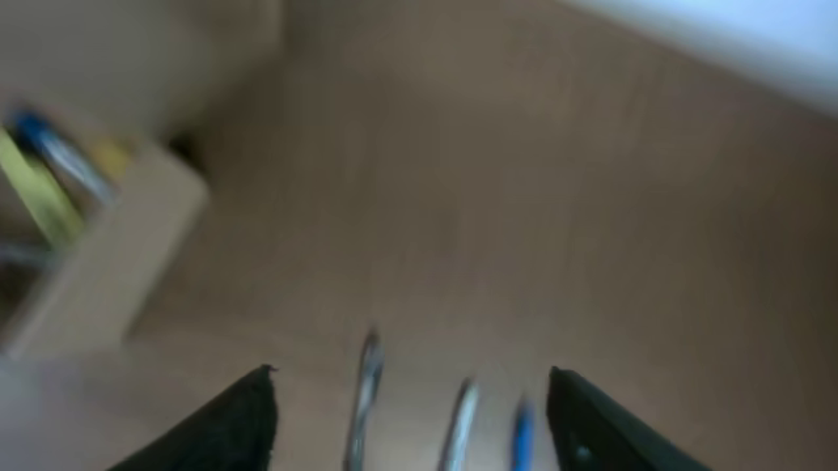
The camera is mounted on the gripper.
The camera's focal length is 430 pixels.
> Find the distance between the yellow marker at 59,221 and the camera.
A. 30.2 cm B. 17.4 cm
A. 30.2 cm
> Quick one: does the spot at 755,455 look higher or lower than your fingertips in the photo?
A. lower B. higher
A. lower
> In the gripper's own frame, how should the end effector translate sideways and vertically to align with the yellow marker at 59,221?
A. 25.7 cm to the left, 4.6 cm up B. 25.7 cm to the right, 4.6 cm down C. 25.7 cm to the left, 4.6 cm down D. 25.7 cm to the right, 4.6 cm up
C. 25.7 cm to the left, 4.6 cm down
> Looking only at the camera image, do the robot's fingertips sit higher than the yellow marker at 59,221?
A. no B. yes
A. no
